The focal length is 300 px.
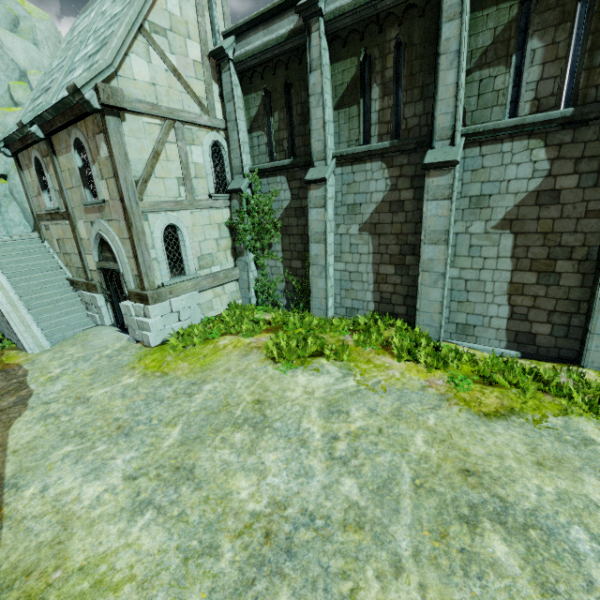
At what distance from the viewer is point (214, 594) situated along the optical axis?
3.52 m

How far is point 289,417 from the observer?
623cm

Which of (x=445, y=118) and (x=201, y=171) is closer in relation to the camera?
(x=445, y=118)

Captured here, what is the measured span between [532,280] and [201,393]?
344 inches

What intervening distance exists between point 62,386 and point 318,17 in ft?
41.1

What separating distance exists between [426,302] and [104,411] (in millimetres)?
8731

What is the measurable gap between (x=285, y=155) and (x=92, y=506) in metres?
10.8

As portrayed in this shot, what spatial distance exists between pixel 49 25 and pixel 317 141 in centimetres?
2385

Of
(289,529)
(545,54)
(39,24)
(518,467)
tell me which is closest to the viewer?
(289,529)

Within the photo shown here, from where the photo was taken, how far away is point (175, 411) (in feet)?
22.5

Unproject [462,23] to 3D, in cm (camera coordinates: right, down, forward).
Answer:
(369, -627, 681)

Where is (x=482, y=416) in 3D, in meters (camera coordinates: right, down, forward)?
(3.32, 2.13, 5.46)

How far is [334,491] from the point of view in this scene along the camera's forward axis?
4.57 m

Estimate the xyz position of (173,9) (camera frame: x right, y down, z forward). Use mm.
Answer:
(-3993, -9188, 9500)

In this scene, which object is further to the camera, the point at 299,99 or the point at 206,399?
the point at 299,99

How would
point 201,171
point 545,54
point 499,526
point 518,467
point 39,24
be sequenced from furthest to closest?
point 39,24, point 201,171, point 545,54, point 518,467, point 499,526

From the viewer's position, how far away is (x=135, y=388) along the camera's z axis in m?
7.88

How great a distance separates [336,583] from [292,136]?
1166 cm

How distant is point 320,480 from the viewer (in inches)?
189

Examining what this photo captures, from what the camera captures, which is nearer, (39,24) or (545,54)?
(545,54)

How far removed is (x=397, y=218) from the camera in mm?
9055

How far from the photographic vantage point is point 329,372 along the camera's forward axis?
7332mm

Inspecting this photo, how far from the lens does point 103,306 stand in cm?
1180
